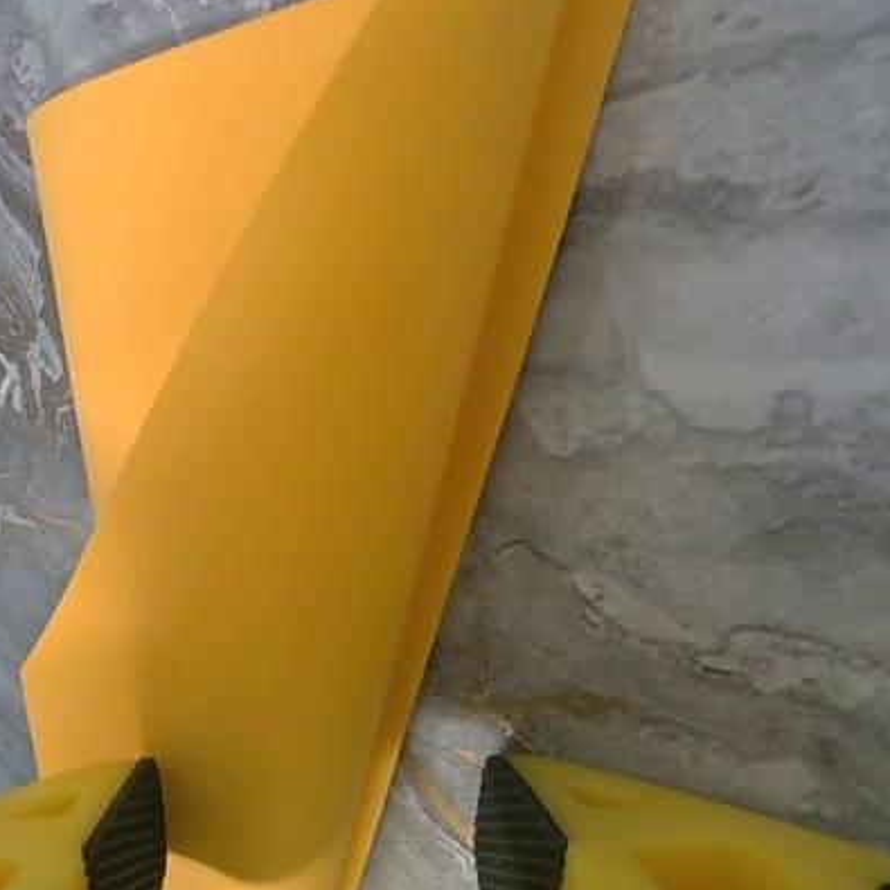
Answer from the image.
[request] Compute the distance along the gripper's forward axis from the finger tips to the curled paper at <271, 485>. A rough figure will do.
[reply] The curled paper at <271, 485> is 1 cm ahead.
[request] To center the gripper's aim on the curled paper at <271, 485>, which vertical direction in the camera picture?
[reply] Up, in the camera frame.
